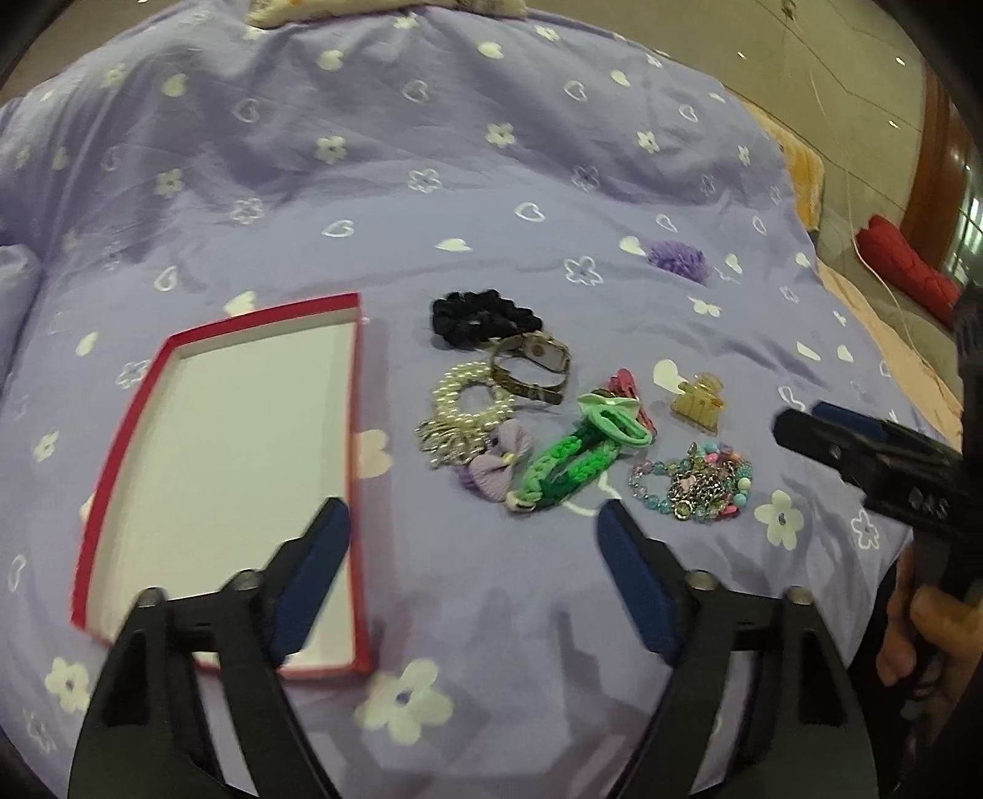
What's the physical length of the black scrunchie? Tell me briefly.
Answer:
Approximately 8.3 cm.
